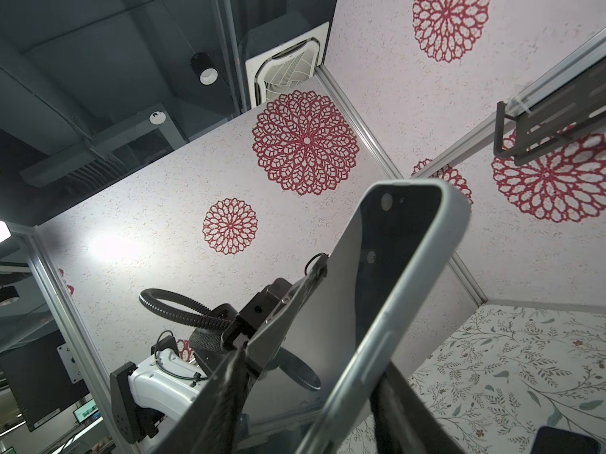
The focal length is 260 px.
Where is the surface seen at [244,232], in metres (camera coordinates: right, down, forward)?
(-0.185, 0.016, 0.810)

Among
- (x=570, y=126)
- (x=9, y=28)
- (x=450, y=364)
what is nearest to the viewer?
(x=570, y=126)

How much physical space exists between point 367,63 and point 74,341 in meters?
1.089

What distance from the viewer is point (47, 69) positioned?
219.6cm

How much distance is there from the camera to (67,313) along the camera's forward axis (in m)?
0.694

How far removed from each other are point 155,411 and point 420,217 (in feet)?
1.567

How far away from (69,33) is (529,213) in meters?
3.258

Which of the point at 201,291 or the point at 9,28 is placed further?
the point at 9,28

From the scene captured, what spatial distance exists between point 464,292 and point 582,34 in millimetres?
695

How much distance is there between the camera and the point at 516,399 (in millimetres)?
459

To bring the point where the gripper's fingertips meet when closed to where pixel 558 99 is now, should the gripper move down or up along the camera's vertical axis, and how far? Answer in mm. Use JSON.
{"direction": "up", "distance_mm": 239}

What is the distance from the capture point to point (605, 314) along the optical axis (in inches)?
19.13

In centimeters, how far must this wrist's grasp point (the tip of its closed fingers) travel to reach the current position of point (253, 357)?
9.2

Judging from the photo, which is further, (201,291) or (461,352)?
(201,291)

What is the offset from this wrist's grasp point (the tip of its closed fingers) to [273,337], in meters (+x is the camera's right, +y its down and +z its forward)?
(-0.020, 0.019, 0.071)

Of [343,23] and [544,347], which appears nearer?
[544,347]

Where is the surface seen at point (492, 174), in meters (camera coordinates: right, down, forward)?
(0.455, -0.119, 0.594)

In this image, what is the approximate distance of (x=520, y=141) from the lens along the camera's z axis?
1.380 feet

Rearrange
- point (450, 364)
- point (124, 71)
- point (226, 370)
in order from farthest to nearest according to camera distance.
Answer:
point (124, 71) → point (450, 364) → point (226, 370)

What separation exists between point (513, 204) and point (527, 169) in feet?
0.309

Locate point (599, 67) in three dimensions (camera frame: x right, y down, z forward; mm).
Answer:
(415, -209, 340)

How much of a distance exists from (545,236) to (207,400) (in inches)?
29.75

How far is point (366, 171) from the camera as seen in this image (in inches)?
35.35

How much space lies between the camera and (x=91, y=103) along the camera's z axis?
102.76 inches

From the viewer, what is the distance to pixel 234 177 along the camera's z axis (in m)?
0.841

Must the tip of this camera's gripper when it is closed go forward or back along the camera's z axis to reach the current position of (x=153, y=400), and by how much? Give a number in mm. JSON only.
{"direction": "forward", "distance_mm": 266}

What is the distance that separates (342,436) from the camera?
0.079 metres
